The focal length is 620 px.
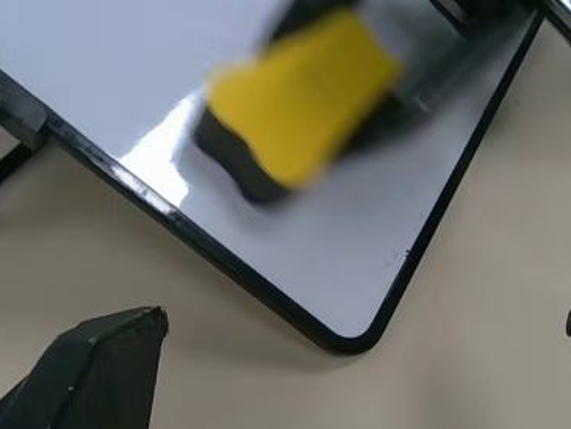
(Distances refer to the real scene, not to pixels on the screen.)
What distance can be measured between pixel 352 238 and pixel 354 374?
0.134 feet

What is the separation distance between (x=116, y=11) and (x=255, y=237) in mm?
77

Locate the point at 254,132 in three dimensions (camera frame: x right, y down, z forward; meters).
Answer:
(-0.008, -0.022, 0.175)

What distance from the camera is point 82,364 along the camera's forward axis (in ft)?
0.235

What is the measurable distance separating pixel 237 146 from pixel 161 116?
2.4cm

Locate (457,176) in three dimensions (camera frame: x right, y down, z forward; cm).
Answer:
(6.1, -1.3, 21.7)

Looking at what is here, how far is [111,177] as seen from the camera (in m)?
0.169

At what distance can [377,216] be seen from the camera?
19.4 cm

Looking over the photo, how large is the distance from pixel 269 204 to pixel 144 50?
0.189 ft

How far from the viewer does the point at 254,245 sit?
175 millimetres

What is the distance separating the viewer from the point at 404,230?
7.77 inches

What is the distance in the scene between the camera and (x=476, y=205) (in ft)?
0.705

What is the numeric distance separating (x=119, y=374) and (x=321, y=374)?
0.354 ft

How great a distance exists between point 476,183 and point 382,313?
0.068 m

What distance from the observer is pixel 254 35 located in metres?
0.204

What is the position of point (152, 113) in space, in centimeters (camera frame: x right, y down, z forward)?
(-3.7, -2.8, 18.0)

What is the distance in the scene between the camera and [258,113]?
6.97 inches

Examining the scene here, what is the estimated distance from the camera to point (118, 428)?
0.078 meters
